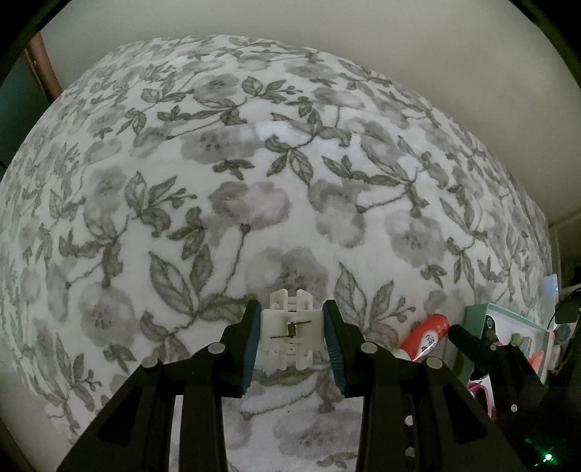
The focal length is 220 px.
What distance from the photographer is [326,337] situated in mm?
101

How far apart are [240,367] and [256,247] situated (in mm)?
109

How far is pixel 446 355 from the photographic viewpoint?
16.3cm

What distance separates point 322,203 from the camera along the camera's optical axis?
7.35 inches

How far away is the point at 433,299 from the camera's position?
17.7cm

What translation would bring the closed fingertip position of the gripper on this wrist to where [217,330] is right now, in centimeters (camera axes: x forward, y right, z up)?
(1.9, -5.3, -2.4)

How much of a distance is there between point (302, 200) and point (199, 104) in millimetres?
175

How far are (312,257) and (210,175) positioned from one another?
0.114 metres

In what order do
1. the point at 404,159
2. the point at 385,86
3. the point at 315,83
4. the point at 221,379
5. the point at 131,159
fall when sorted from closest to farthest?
the point at 221,379 → the point at 131,159 → the point at 404,159 → the point at 315,83 → the point at 385,86

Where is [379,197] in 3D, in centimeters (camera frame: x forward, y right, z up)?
(19.6, 8.5, 4.9)

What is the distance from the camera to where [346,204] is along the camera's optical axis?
189 millimetres

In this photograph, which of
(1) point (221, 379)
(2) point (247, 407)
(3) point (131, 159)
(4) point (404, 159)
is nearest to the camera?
(1) point (221, 379)

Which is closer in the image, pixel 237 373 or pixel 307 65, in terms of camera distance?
pixel 237 373

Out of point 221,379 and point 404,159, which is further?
point 404,159

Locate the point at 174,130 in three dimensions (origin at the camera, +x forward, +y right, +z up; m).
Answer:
(0.193, -0.124, 0.128)

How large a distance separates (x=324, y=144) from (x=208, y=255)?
0.151 m

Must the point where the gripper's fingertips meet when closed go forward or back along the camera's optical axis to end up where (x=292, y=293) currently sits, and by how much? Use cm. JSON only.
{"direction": "forward", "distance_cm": 3.4}

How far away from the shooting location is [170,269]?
6.17 inches

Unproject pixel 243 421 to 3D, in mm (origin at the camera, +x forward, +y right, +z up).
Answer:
(132, -36, -133)

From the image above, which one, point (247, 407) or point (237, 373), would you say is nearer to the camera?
point (237, 373)

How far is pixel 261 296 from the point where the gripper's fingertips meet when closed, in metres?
0.037

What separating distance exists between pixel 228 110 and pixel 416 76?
338 millimetres

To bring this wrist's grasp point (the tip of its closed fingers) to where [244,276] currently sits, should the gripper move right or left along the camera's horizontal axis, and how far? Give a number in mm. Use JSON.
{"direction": "left", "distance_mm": 33}

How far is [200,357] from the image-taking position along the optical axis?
0.224 ft

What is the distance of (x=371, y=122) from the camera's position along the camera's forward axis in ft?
0.740

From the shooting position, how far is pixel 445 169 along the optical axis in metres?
0.224
